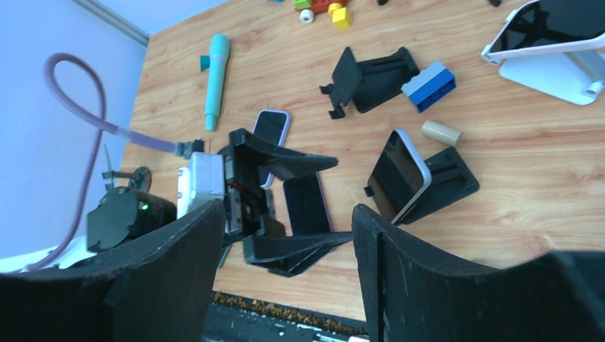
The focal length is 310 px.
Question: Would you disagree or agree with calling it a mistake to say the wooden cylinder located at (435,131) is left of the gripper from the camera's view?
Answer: agree

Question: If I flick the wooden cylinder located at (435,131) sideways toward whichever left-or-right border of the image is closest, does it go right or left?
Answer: right

